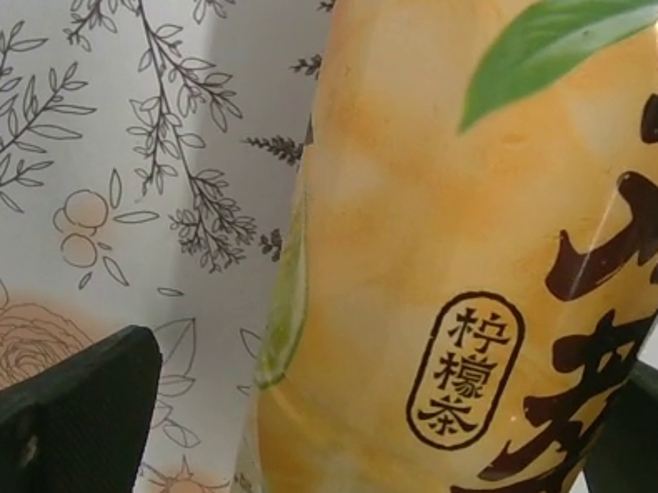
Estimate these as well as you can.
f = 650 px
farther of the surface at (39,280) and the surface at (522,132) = The surface at (39,280).
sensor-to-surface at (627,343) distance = 8.5cm.
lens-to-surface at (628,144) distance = 7.0cm.
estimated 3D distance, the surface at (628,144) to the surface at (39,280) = 13.0cm.
